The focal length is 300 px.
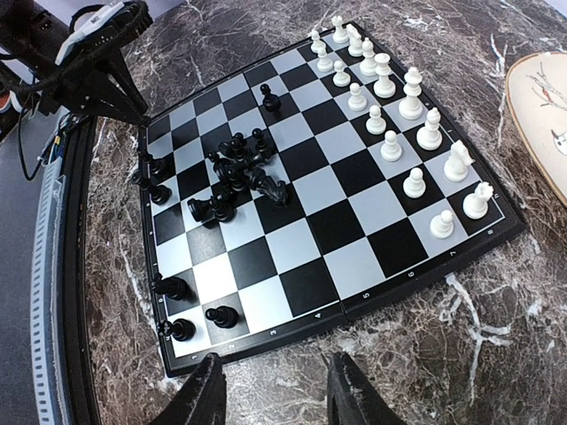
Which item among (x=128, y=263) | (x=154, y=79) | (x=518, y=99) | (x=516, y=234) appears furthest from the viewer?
(x=154, y=79)

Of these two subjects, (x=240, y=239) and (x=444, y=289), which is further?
(x=240, y=239)

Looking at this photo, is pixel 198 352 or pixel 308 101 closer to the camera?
pixel 198 352

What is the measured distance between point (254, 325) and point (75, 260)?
24.7 centimetres

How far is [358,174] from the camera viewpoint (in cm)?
21.5

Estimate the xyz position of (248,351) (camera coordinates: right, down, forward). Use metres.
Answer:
(-0.018, 0.093, 0.190)

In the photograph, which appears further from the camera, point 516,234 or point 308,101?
point 308,101

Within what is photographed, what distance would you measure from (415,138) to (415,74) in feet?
0.162

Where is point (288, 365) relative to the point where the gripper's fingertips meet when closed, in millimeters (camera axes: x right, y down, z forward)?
(9, 53, 99)

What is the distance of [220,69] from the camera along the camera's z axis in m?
0.352

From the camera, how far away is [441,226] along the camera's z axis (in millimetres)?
171

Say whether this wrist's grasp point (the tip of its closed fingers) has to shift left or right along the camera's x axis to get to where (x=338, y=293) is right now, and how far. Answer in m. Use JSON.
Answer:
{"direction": "right", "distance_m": 0.040}

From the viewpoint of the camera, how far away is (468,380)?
14.9 cm

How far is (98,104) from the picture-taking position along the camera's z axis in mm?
253

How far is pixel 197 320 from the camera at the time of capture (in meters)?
0.209

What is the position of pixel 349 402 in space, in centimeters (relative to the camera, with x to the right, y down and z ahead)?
(2.0, 5.0, 6.8)

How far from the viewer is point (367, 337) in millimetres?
184

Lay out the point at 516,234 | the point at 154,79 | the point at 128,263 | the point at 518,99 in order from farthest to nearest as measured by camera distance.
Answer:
the point at 154,79 > the point at 128,263 > the point at 518,99 > the point at 516,234

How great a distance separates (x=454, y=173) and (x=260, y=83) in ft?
0.669

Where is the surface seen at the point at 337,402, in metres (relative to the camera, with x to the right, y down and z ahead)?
(0.019, 0.059, 0.080)

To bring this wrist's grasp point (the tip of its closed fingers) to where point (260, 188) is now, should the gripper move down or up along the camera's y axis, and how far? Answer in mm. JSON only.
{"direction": "up", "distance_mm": 71}

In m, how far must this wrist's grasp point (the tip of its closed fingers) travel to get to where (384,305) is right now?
0.107

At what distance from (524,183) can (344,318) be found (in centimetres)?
17.8

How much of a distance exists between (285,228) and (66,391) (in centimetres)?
29.6

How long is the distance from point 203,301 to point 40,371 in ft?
0.869

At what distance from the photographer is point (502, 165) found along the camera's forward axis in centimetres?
19.5

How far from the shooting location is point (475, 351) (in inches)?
6.11
